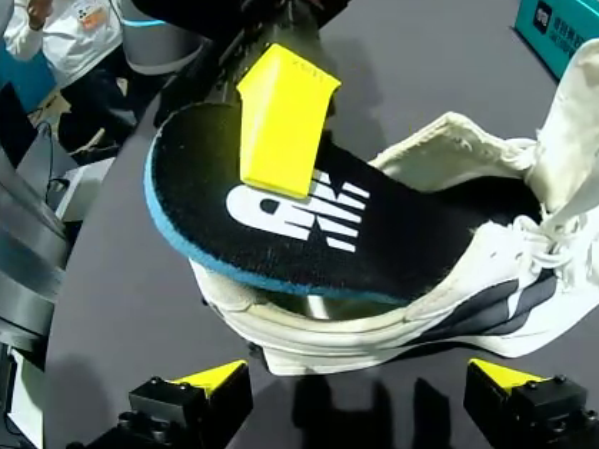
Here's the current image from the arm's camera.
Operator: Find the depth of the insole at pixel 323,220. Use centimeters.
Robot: 8.9 centimeters
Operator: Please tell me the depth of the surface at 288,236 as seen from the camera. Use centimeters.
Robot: 7.9 centimeters
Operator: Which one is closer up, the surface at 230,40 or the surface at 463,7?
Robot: the surface at 230,40
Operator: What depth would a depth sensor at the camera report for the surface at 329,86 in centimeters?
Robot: 8.5 centimeters
